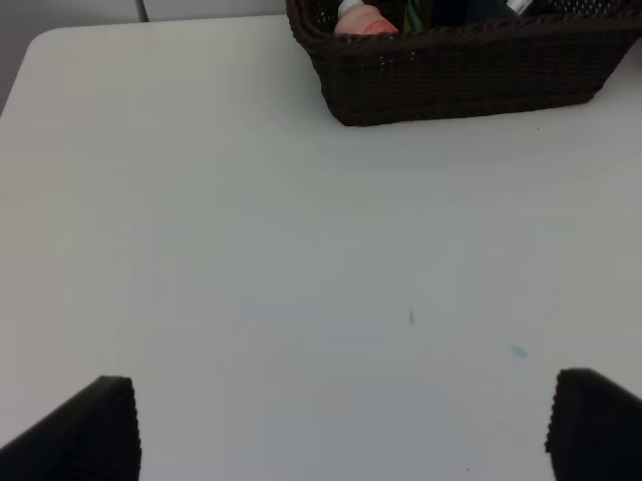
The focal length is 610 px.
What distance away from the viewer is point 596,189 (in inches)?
18.77

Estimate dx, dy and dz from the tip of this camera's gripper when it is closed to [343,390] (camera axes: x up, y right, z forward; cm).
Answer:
(-6.0, 0.7, 25.1)

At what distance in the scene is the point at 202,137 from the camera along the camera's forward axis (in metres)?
0.516

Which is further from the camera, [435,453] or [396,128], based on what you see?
[396,128]

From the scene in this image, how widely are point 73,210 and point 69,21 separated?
0.880 ft

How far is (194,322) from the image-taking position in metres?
0.404

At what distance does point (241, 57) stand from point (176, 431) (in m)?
0.367

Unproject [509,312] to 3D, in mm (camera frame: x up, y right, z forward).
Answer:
(-46, 122, 409)

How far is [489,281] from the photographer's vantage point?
424mm

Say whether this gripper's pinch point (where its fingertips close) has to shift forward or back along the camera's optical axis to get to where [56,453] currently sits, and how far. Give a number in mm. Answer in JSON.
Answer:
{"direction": "back", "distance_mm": 34}

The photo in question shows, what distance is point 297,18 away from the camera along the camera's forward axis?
0.434m

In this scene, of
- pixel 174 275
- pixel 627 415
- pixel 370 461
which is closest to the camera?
pixel 627 415

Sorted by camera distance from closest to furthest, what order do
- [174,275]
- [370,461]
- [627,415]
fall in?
[627,415] → [370,461] → [174,275]

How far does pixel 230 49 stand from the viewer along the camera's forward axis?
0.593 meters

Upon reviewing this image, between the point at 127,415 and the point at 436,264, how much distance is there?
1.132 ft

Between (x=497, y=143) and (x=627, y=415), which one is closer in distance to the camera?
(x=627, y=415)

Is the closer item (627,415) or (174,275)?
(627,415)

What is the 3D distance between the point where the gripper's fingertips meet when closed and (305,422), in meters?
0.250

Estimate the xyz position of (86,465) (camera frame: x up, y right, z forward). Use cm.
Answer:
(-3.3, -3.6, 9.2)

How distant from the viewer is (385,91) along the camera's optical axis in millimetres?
476

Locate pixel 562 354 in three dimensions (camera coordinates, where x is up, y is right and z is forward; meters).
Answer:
(-0.070, 0.150, 0.389)

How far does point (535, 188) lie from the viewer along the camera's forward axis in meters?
0.478

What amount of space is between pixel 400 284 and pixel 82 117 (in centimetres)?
31.6

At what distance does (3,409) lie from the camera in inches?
14.46

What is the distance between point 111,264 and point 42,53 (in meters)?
0.279

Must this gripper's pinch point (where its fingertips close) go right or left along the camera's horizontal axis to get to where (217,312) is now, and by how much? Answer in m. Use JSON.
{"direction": "left", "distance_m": 0.077}

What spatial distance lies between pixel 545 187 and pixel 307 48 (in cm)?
21.2
